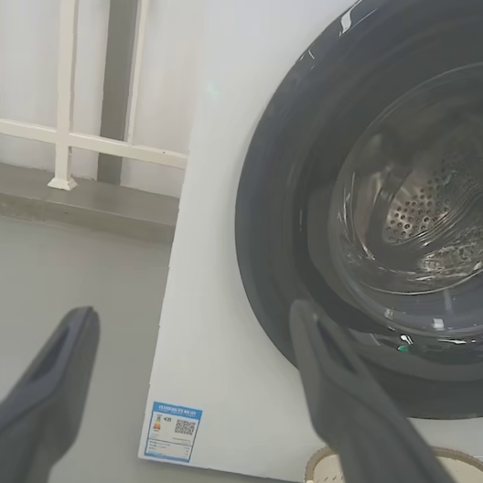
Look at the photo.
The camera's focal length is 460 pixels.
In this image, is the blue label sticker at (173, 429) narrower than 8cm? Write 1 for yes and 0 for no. 1
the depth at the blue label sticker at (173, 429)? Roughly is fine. 0.60m.
